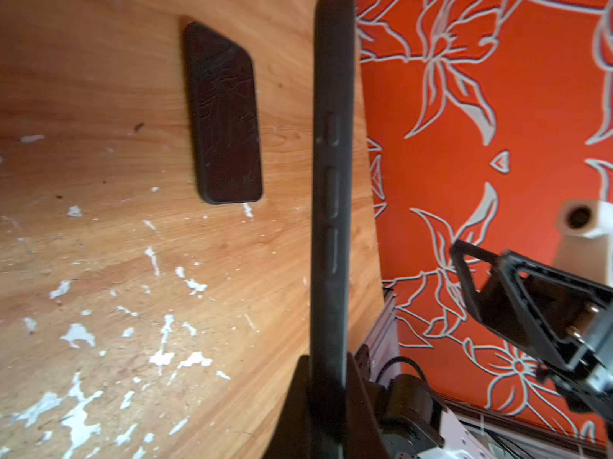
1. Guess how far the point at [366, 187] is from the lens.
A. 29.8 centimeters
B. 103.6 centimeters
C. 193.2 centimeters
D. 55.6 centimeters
D
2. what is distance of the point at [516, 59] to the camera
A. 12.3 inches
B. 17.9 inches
B
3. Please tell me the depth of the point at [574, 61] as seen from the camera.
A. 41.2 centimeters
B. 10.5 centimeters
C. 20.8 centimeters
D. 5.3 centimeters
A
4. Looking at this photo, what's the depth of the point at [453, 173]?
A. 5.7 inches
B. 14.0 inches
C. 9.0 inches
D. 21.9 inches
D
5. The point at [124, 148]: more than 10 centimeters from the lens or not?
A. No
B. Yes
B
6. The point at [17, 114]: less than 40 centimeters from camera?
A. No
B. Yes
B
